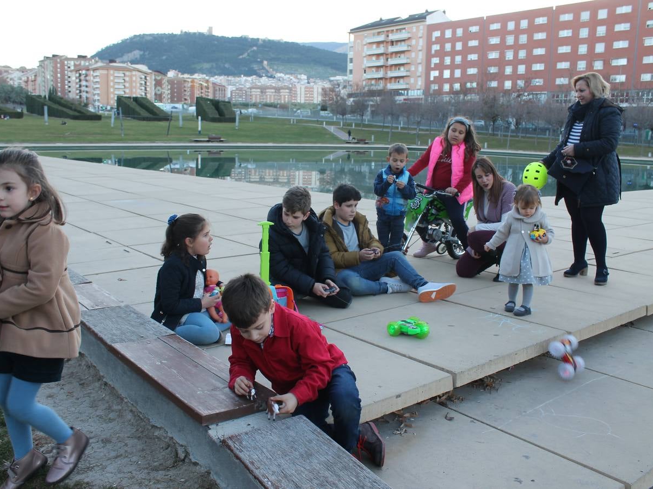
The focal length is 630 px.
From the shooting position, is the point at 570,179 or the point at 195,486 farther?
the point at 570,179

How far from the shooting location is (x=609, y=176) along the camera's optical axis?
6.10 meters

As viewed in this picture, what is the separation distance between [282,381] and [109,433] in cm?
111

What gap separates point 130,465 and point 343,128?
73133 millimetres

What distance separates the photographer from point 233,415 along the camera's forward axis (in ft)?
9.70

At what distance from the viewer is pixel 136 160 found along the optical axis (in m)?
27.8

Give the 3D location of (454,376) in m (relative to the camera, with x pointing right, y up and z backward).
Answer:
(0.75, -0.78, -3.71)

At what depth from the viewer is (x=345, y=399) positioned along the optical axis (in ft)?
9.54

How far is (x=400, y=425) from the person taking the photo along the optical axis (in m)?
3.49

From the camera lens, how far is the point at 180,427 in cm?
321

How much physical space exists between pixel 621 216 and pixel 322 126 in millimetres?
65843

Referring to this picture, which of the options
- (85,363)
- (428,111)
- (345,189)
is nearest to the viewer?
(85,363)

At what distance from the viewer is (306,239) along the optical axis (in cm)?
500

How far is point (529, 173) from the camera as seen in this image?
652 cm

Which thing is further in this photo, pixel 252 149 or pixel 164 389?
pixel 252 149

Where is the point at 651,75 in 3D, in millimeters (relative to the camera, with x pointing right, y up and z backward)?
(39471, 20587, -76940)

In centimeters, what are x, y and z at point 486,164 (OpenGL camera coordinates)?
(159, 79, -625)

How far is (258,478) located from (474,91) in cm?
8269

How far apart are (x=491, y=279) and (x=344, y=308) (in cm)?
194

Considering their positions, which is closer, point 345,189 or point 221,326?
point 221,326

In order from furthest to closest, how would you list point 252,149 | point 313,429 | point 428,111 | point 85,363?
point 428,111, point 252,149, point 85,363, point 313,429

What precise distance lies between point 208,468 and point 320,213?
3193 mm

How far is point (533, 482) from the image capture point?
9.57 ft
